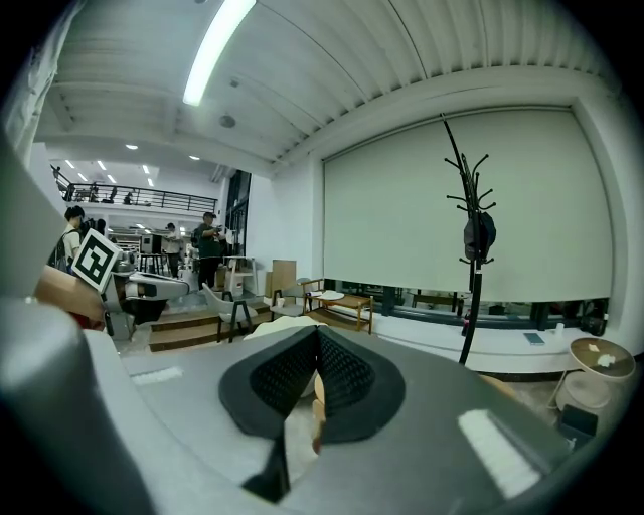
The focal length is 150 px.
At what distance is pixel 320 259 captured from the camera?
2.099 metres

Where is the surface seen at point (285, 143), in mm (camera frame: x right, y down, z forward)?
(-547, -1708, 2122)

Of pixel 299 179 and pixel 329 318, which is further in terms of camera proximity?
pixel 299 179

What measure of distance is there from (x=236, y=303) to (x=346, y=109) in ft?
8.225

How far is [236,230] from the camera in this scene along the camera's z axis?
193.94 inches

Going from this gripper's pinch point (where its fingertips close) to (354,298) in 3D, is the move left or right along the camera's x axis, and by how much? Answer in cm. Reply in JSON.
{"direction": "right", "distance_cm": 33.6}

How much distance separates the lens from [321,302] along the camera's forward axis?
1.799m

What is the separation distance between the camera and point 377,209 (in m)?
1.607

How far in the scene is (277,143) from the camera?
2110 mm

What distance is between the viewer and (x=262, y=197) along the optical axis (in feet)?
10.046

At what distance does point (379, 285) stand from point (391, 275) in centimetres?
17.7

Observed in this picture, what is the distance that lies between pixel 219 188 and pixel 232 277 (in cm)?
624.3

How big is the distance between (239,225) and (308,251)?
3.781 m

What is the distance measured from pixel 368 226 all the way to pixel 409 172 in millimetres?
733

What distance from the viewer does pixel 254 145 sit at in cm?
209.0

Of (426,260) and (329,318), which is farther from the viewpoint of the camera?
(329,318)

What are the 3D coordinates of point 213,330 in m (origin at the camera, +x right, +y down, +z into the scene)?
(-1.312, 0.996, 1.550)

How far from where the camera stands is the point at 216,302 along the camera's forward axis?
1.217 meters

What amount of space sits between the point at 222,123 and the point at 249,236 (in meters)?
2.559

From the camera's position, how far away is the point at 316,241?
2061 millimetres

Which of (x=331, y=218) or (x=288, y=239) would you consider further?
(x=288, y=239)

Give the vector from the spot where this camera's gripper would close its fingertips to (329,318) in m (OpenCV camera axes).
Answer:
(0.107, 0.633, 1.357)

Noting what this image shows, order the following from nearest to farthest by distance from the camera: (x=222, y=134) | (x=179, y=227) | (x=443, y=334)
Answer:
(x=443, y=334) → (x=222, y=134) → (x=179, y=227)

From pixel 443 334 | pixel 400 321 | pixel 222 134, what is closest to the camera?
pixel 443 334

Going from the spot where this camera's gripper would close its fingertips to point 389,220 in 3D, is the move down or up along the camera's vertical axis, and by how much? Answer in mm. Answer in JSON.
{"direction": "up", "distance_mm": 366}

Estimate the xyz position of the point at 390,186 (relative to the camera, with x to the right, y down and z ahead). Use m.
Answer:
(0.773, -0.693, 1.503)

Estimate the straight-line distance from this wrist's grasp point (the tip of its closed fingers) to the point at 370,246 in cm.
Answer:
166.2
